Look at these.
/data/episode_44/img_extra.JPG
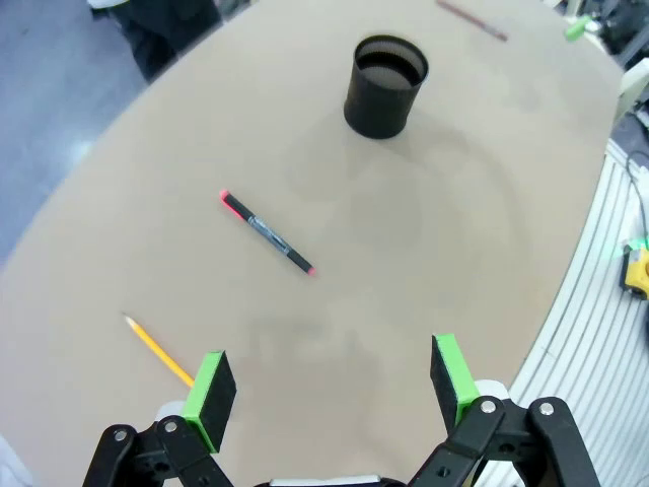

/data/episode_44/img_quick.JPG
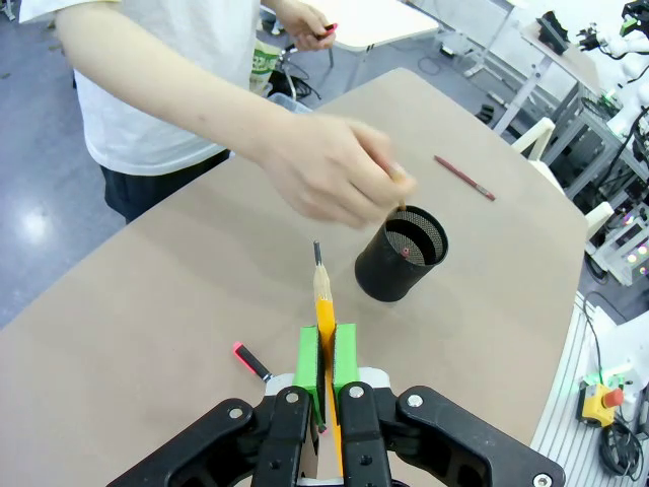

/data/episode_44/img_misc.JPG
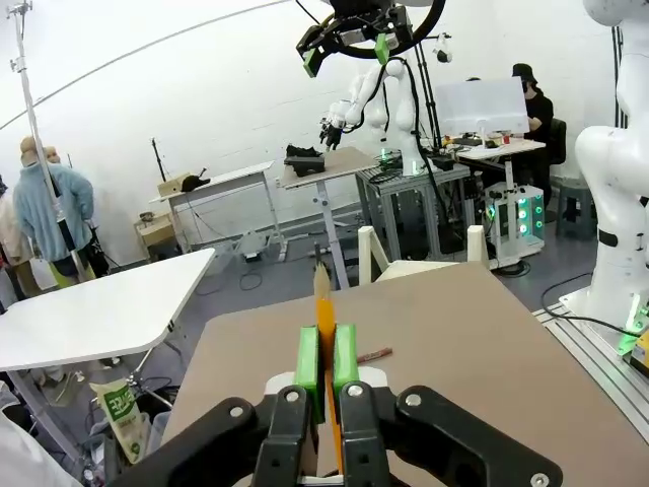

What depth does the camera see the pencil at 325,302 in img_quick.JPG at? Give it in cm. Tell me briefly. It's about 14.6 centimeters away.
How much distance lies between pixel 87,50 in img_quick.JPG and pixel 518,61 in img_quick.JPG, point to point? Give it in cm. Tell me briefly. I get 424.4 centimeters.
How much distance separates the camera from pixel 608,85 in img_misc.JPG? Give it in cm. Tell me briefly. 232.0 centimeters or so.
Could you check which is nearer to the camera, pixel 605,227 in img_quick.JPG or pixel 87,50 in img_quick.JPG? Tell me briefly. It looks like pixel 87,50 in img_quick.JPG is nearer.
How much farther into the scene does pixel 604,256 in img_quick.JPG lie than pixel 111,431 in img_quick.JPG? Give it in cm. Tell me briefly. 191.2 centimeters, approximately.
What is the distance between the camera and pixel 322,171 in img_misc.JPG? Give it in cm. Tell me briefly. It's 223.8 centimeters away.
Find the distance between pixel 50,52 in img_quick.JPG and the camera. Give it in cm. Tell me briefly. Roughly 184.2 centimeters.
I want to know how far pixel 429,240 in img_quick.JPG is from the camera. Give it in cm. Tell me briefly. 44.5 centimeters from the camera.
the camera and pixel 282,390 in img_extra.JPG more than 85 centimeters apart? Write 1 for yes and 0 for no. 0
